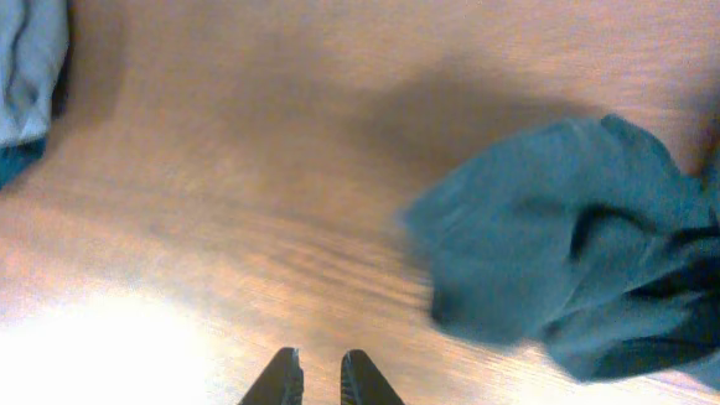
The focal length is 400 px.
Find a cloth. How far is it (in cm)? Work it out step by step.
Pixel: (564, 230)
Opposite edges: (561, 121), (561, 365)
Apparent span = 365 - 121 = 244 px
Real span ≈ 17.3 cm
Distance = focal length * real span / apparent span = 400 * 17.3 / 244 = 28.4 cm
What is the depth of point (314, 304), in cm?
33.1
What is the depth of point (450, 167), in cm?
32.0
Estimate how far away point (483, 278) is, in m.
0.297
